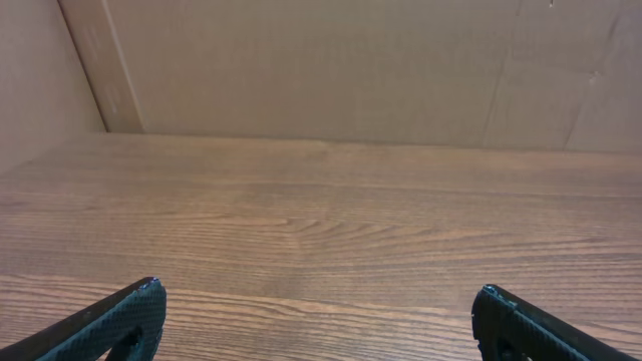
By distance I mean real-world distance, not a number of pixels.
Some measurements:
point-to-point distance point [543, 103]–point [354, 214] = 40 centimeters.
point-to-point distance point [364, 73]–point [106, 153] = 47 centimeters.
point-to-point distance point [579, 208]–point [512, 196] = 8 centimeters.
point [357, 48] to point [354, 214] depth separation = 12 centimeters.
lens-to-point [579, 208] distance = 43 centimeters.
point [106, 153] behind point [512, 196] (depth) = 12 centimeters.
